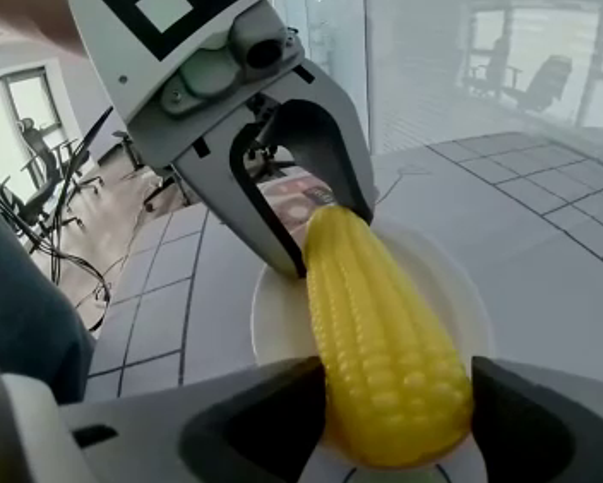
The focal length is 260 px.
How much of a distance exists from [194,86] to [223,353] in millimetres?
142

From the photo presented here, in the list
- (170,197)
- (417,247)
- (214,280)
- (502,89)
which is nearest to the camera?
(417,247)

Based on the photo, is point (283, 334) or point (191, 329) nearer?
point (283, 334)

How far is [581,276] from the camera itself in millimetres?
106

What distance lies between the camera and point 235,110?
0.13m

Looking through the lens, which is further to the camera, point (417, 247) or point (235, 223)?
point (417, 247)

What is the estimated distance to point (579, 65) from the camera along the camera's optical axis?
0.18 m

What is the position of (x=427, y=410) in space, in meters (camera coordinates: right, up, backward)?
(0.032, -0.050, -0.061)

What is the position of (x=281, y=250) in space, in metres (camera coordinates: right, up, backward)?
(-0.011, -0.005, -0.151)

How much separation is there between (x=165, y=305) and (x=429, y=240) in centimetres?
21.0

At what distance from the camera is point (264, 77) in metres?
0.13

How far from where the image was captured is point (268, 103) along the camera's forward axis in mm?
141

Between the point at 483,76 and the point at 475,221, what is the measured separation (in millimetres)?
444

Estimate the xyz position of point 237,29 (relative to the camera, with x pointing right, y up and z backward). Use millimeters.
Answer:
(-35, 91, -99)

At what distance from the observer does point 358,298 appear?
10.0cm

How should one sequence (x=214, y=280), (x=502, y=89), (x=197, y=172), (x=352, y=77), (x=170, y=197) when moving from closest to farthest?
(x=197, y=172), (x=214, y=280), (x=502, y=89), (x=352, y=77), (x=170, y=197)

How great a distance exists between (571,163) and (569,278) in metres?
0.25

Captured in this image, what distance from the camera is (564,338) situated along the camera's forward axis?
88 millimetres

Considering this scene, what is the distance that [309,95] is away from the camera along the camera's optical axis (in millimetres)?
141

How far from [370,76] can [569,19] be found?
0.82m

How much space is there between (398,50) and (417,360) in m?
0.91

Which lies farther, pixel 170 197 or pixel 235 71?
pixel 170 197

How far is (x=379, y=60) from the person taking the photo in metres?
0.80
